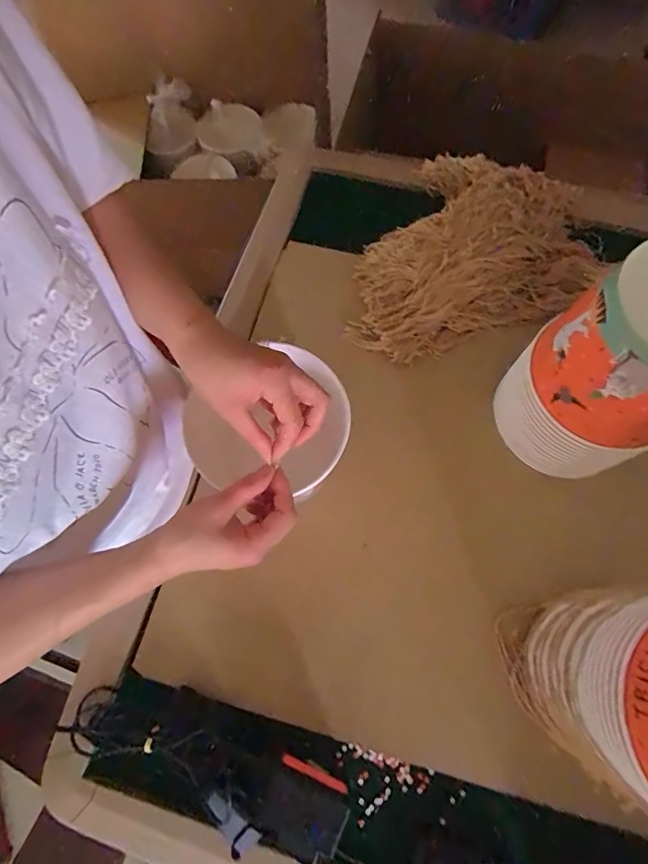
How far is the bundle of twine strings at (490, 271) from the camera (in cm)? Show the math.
Endpoints: (356, 268), (601, 268)
True span: about 33.3 cm
Apparent span = 601 - 356 = 245 px
Focal length: about 470 px
Depth = focal length * true span / apparent span = 470 * 33.3 / 245 = 63.9 cm
